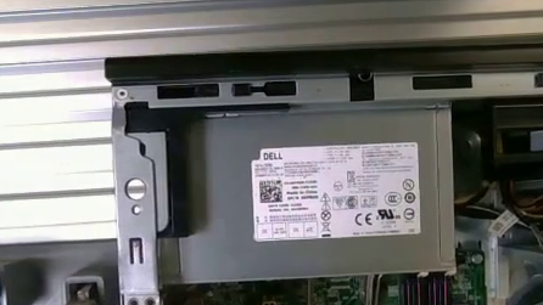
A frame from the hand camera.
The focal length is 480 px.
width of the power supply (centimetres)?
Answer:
roughly 7.8 cm
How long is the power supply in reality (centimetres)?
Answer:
roughly 12.3 cm
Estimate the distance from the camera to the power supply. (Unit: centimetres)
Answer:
roughly 22.3 cm
